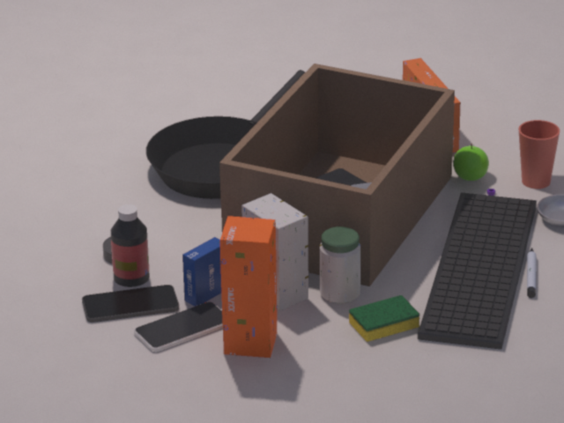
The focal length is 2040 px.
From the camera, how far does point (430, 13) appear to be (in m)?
4.11

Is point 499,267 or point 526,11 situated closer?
point 499,267

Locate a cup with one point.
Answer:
(538, 152)

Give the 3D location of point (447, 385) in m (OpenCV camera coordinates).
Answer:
(0.244, 0.258, 3.018)

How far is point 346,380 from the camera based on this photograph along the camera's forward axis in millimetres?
3033

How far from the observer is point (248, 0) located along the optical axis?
164.35 inches

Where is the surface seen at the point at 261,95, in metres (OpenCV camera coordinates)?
(-0.039, -0.217, 3.815)

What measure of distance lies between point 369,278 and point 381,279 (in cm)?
3.2

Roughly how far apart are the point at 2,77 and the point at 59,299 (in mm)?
793

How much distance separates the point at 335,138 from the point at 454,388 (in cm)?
71.8

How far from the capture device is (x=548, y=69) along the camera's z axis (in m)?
3.89

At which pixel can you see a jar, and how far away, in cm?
(340, 265), 316.5 cm

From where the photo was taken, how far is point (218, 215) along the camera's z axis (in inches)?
135.61

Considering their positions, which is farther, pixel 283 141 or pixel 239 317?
pixel 283 141

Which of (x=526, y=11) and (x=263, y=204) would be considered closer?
(x=263, y=204)

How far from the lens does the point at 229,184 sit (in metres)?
3.27

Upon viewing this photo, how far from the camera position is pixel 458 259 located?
3.29m

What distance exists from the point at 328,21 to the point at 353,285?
40.16 inches

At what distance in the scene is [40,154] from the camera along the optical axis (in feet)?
11.92
